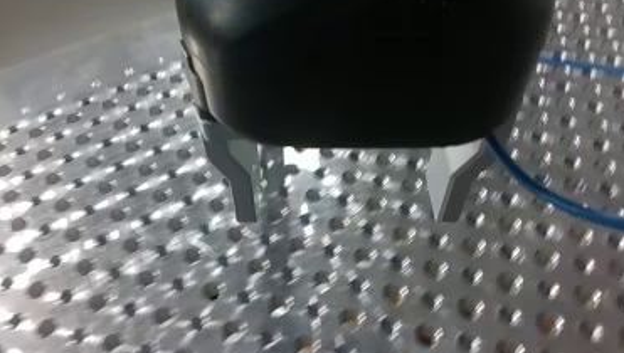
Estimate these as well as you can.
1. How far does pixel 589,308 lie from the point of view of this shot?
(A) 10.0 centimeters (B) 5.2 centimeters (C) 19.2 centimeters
C
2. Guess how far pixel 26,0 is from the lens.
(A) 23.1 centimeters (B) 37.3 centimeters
B
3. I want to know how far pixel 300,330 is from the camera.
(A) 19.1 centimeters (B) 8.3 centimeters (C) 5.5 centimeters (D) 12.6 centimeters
A
